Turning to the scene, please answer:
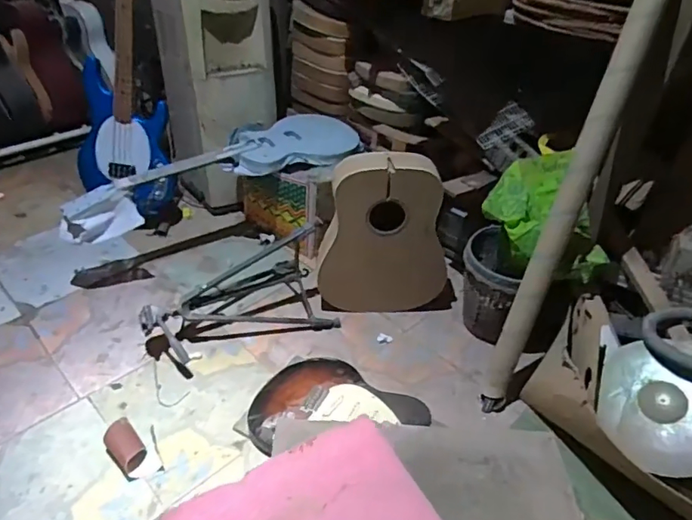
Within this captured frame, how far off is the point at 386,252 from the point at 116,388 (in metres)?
0.792

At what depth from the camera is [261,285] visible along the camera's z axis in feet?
5.445

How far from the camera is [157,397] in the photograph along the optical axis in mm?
1300

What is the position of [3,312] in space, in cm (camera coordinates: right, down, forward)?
(-100.5, 15.4, 150.3)

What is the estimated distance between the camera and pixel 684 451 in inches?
40.92

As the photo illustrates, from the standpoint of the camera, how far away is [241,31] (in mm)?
1639

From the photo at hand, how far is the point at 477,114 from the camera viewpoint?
5.493ft

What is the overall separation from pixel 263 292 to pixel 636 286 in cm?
106.1

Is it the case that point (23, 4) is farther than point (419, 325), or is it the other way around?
point (23, 4)

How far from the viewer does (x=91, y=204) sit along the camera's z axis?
4.617 feet

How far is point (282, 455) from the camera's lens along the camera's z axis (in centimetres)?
76.2

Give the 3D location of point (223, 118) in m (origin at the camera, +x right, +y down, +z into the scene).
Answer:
(-0.415, -0.479, 1.732)

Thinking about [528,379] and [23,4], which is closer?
[528,379]

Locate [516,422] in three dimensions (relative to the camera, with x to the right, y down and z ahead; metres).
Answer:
(0.431, 0.412, 1.296)

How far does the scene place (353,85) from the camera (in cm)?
177.3

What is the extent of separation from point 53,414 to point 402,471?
3.156ft

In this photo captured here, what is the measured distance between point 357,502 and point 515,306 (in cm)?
72.3

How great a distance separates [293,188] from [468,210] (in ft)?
1.912

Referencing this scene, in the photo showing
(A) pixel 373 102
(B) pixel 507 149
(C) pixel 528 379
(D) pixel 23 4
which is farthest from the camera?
(D) pixel 23 4

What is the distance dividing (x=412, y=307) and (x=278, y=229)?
56.5 cm

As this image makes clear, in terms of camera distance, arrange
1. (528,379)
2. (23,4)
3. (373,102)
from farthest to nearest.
(23,4) → (373,102) → (528,379)

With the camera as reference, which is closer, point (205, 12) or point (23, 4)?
point (205, 12)

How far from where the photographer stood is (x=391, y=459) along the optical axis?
752 mm
